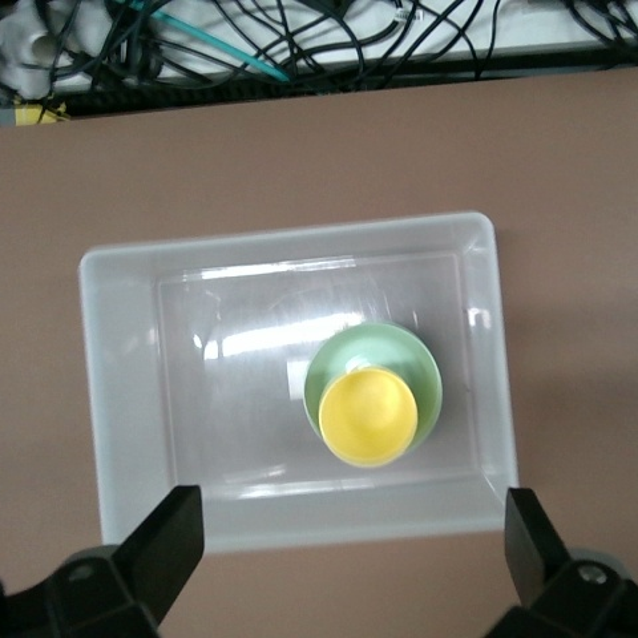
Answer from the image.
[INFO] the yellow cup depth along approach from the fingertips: 230 millimetres
